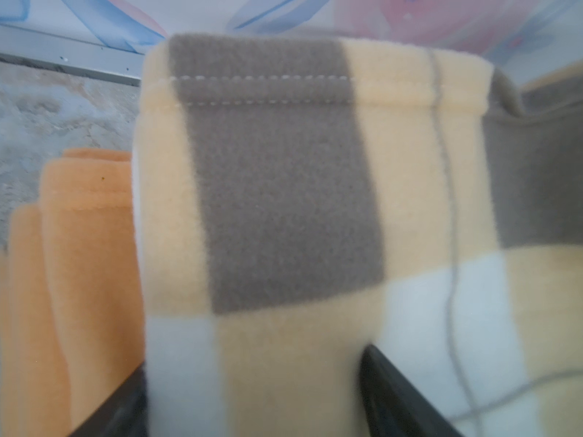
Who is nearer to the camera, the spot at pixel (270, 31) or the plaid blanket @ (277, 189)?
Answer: the plaid blanket @ (277, 189)
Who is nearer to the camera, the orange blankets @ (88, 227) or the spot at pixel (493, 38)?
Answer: the orange blankets @ (88, 227)
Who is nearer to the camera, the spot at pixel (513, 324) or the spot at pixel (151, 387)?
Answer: the spot at pixel (151, 387)
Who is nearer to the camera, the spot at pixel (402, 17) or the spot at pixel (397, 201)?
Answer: the spot at pixel (397, 201)
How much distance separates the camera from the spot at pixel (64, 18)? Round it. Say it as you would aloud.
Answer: sixteen centimetres
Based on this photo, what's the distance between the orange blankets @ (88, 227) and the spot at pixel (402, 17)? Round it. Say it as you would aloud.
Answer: twenty-four centimetres
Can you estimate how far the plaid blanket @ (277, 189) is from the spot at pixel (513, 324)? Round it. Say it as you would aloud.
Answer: twelve centimetres
